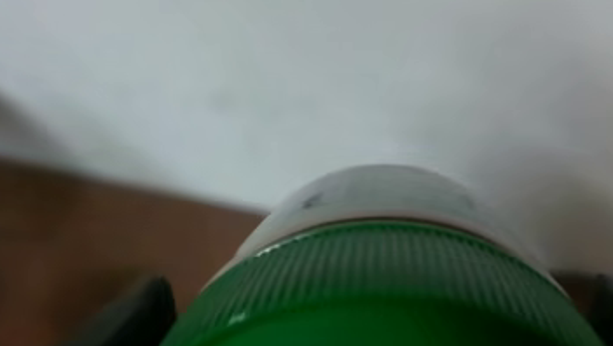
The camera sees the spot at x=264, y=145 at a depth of 47.7 cm.
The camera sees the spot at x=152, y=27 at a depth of 41.5 cm.
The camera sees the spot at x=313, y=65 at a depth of 38.4 cm.
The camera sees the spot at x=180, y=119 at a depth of 49.5 cm.
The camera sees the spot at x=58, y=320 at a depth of 53.1 cm.
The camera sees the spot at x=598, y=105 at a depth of 31.8 cm.
